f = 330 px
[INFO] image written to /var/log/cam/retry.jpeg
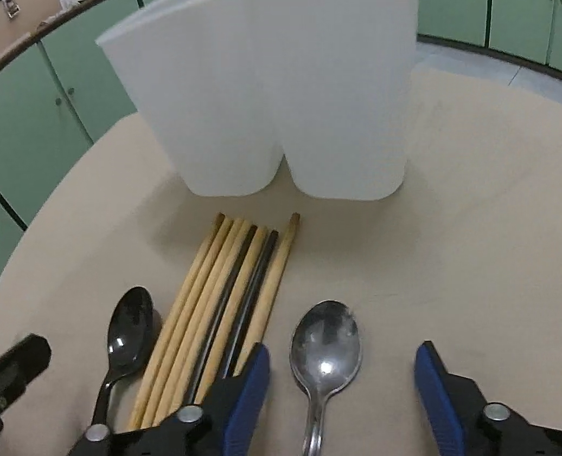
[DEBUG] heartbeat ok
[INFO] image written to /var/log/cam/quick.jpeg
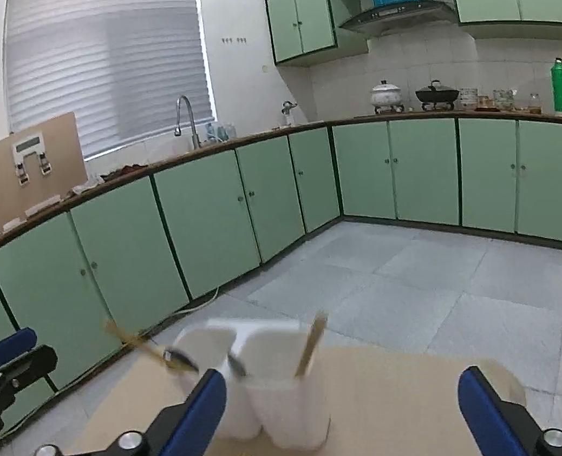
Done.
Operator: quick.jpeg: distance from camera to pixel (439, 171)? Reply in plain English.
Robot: 1875 mm or so.
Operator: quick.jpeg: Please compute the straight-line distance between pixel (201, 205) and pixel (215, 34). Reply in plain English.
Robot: 1453 mm
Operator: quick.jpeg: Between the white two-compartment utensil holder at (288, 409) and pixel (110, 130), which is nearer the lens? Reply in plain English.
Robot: The white two-compartment utensil holder at (288, 409), it seems.
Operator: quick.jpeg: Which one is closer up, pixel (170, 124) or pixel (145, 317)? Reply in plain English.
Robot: Pixel (145, 317), it seems.
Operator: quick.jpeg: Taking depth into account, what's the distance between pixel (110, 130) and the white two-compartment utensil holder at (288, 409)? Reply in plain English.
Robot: Roughly 2034 mm.
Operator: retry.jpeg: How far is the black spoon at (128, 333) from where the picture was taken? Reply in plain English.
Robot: 155 mm or so.
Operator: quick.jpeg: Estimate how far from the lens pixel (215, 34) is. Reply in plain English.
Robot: 2196 mm, roughly.
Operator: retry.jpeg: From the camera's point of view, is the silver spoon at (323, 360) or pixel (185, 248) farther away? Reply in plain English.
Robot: Pixel (185, 248), I'd say.
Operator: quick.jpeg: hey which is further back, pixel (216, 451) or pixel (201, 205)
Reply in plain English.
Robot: The more distant is pixel (201, 205).
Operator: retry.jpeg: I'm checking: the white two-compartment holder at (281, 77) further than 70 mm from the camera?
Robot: yes
